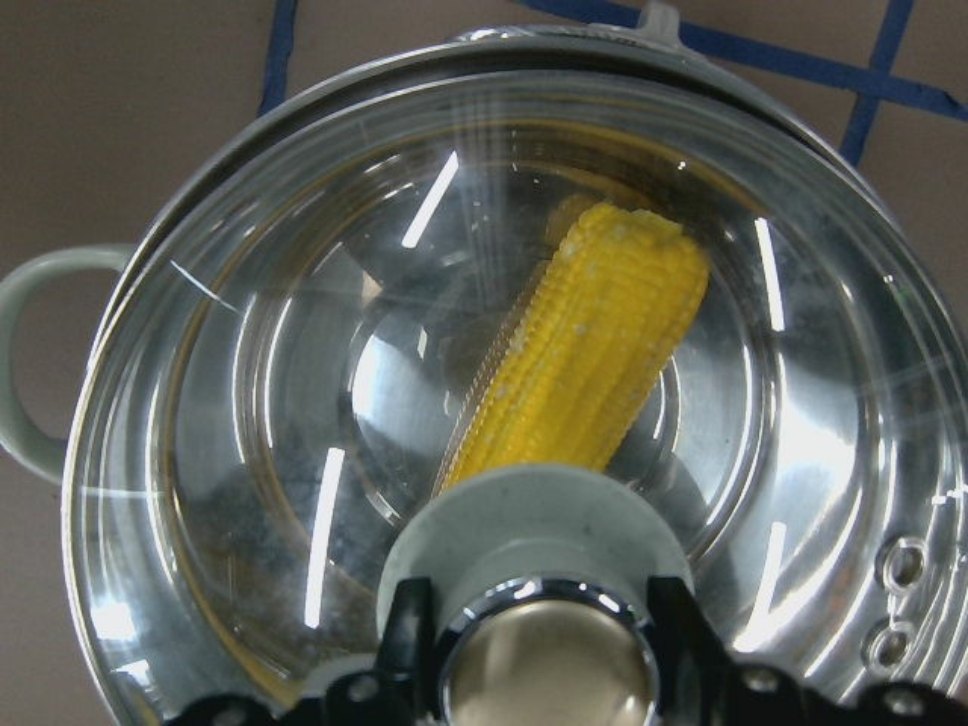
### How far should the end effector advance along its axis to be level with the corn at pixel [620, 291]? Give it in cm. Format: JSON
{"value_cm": 6.0}

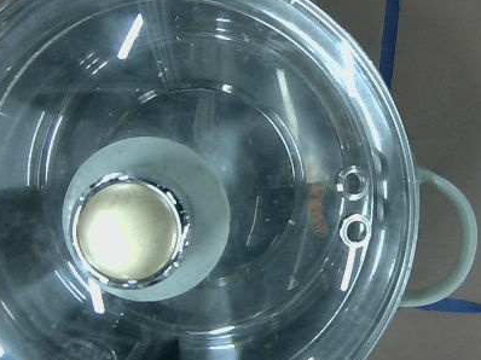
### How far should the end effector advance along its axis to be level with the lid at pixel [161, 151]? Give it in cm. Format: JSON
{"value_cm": 8.3}

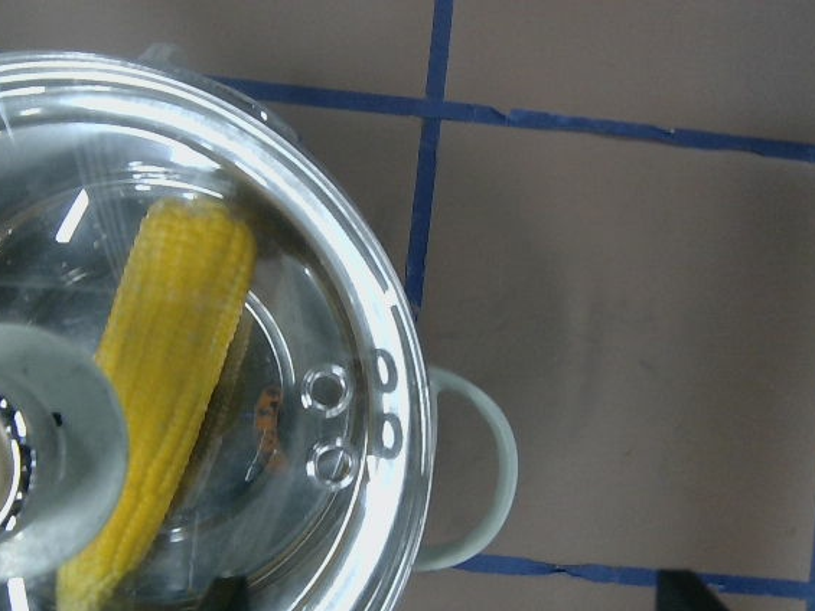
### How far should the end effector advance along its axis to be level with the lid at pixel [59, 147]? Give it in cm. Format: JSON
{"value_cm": 10.2}

